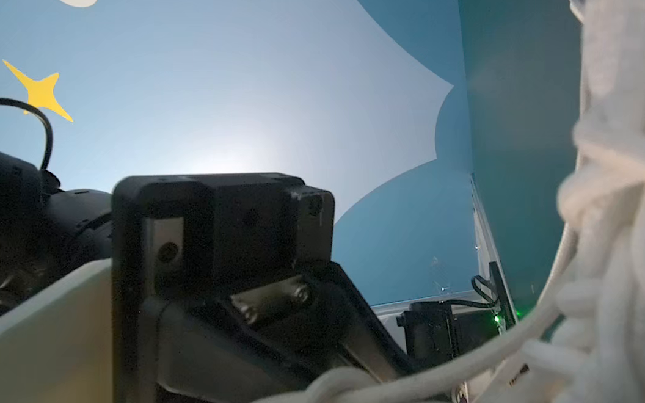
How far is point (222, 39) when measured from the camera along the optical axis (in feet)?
2.226

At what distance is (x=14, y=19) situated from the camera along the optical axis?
730 mm

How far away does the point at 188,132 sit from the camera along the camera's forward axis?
30.11 inches

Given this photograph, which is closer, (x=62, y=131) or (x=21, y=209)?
(x=21, y=209)

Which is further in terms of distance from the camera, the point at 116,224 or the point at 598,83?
the point at 116,224

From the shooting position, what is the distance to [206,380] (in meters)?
0.112

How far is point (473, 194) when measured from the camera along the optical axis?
70.5 cm

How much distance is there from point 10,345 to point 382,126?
0.628 metres

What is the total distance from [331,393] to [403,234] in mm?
724

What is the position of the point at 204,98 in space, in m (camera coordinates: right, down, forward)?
(-0.178, -0.156, 0.729)

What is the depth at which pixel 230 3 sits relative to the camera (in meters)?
0.652

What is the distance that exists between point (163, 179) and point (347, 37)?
0.557 metres

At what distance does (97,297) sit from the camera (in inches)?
5.19

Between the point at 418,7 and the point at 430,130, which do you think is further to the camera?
the point at 430,130

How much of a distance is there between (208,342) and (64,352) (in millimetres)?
40

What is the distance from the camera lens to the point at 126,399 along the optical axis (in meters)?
0.131

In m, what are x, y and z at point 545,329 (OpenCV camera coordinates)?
(0.041, 0.022, 0.069)
